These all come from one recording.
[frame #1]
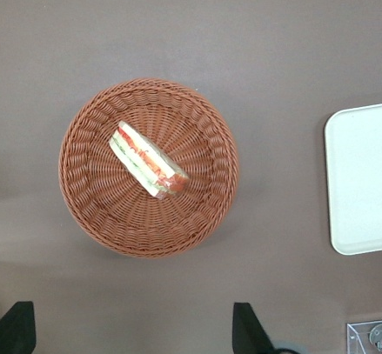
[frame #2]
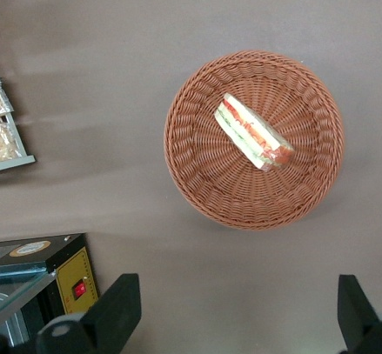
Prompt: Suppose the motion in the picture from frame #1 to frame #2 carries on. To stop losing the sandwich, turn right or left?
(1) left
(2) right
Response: (2)

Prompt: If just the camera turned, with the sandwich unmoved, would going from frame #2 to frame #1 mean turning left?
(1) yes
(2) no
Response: (2)

